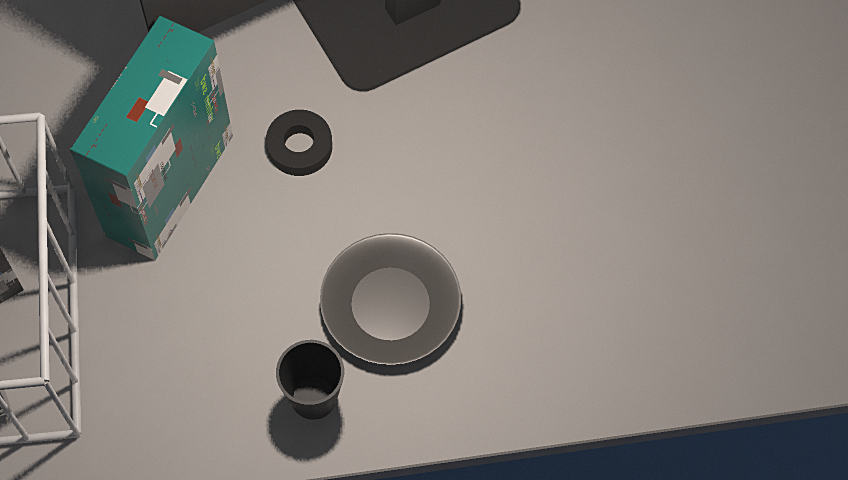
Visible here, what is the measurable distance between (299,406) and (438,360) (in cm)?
16.2

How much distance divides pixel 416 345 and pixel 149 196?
30.2cm

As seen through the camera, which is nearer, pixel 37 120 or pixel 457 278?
pixel 37 120

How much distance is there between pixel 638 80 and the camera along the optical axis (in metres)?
1.736

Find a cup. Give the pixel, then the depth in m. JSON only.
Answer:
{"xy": [310, 377], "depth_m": 1.586}

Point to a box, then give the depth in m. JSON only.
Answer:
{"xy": [155, 137], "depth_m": 1.484}

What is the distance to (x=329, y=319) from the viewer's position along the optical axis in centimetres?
159.7

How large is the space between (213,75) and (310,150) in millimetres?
158

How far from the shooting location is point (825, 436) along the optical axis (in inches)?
95.75

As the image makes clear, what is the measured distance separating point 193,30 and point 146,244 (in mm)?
220

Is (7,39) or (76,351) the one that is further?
(7,39)

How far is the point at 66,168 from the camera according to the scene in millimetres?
1680

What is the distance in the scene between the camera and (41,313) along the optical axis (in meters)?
1.434

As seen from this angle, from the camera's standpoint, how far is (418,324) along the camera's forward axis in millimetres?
1612

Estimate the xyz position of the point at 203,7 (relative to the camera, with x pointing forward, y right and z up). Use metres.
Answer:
(1.571, -0.218, 0.230)

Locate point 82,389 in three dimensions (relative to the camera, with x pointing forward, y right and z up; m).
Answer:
(1.581, -0.340, -0.149)

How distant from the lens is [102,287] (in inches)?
64.01

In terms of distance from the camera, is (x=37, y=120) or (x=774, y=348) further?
(x=774, y=348)

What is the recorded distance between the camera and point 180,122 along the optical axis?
1.529 m
